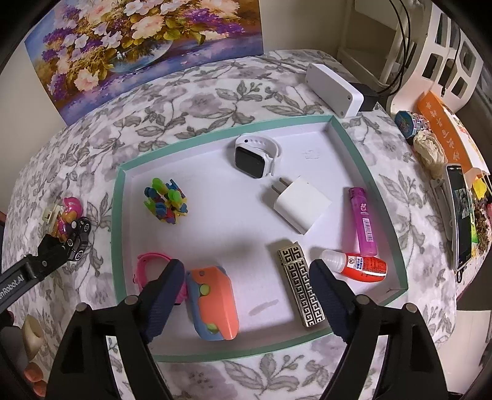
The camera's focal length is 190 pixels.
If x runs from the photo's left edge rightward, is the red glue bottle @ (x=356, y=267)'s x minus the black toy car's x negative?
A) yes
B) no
B
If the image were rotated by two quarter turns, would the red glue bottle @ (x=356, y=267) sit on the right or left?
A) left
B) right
A
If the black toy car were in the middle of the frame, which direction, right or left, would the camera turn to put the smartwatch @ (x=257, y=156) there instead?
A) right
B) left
A
